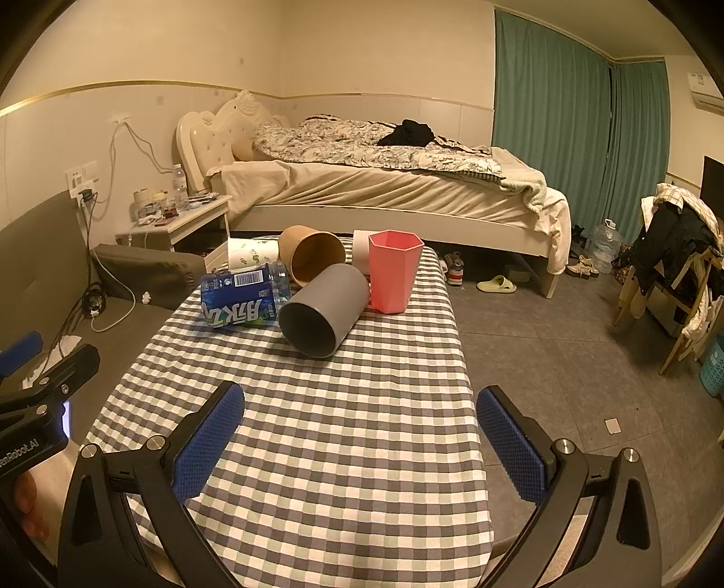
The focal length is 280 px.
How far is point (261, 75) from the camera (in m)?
1.675
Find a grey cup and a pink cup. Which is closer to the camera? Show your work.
Grey cup: pixel (328, 317), depth ≈ 26.0 cm
Pink cup: pixel (396, 252), depth ≈ 31.1 cm
Depths: 26.0 < 31.1
Closer to the camera: grey cup
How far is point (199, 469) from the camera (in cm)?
6.4
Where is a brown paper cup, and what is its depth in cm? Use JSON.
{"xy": [307, 252], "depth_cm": 44.3}
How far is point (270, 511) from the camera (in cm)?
15.7
